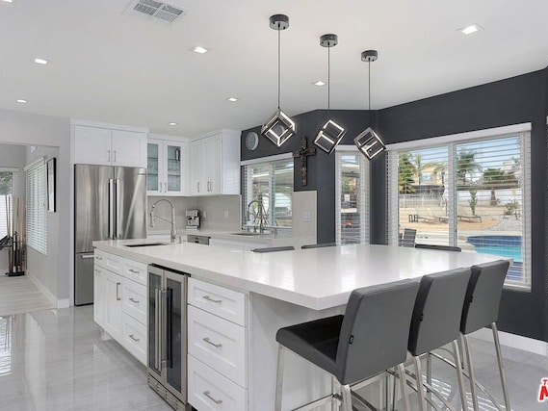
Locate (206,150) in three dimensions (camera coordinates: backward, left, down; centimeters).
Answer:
(-640, 108, -88)

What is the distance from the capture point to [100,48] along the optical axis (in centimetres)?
302

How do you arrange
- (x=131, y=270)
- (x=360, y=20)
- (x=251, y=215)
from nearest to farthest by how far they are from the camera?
1. (x=360, y=20)
2. (x=131, y=270)
3. (x=251, y=215)

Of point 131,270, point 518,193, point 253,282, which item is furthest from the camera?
point 518,193

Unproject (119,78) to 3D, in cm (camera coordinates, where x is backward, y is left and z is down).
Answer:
(-370, 142, -117)

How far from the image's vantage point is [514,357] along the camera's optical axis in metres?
3.41

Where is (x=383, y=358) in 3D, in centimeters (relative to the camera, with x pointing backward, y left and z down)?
(-161, -44, 62)

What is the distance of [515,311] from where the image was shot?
12.0 feet

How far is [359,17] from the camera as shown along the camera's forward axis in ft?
8.33

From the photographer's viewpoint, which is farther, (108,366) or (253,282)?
(108,366)

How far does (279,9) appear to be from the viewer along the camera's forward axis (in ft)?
7.95

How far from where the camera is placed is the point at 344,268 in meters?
2.24

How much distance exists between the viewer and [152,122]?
5.62m

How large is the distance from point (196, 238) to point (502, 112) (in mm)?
4163

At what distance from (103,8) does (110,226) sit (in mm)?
3626

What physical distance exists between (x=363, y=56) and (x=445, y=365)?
254 cm

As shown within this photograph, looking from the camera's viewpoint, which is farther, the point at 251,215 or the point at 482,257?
the point at 251,215

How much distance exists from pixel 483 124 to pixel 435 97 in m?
0.64

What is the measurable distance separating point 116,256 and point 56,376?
99 cm

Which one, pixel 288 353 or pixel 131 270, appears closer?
pixel 288 353

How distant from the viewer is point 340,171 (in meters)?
4.92

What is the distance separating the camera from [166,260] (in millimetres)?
2580

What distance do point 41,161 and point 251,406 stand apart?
18.6ft
